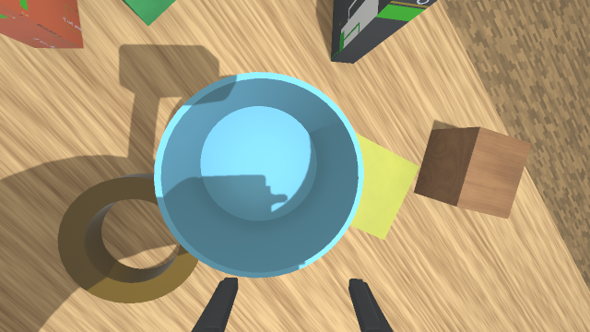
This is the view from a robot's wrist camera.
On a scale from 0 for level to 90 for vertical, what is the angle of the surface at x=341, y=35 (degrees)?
roughly 90°
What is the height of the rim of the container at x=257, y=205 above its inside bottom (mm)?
roughly 91 mm
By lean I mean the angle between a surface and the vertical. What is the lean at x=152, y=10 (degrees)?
roughly 0°
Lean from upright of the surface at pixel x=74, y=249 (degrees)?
roughly 90°
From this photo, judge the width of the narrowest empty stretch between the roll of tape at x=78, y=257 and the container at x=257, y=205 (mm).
roughly 9 mm
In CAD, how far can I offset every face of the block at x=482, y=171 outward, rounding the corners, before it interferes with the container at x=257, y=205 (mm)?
roughly 115 mm
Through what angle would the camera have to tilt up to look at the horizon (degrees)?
roughly 78°
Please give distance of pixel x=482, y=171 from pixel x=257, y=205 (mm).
roughly 215 mm
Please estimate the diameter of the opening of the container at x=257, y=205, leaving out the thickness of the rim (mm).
roughly 122 mm
